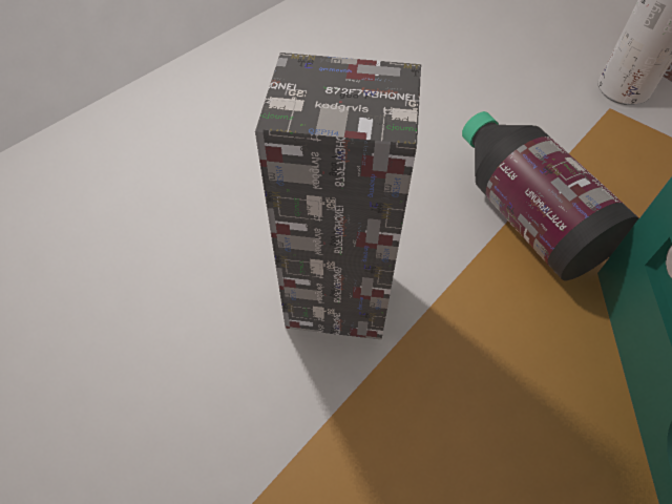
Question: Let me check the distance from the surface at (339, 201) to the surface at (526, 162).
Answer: 8.0 inches

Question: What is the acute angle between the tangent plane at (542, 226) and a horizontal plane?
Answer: 71 degrees

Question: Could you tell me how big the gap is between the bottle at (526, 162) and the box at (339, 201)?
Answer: 4.0 inches

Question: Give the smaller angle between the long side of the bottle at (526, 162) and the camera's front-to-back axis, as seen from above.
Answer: 28 degrees

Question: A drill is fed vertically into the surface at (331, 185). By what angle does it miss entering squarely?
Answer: 90 degrees

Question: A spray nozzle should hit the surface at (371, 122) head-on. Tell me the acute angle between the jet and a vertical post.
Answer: 0 degrees

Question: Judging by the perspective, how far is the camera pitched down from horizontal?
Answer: 55 degrees

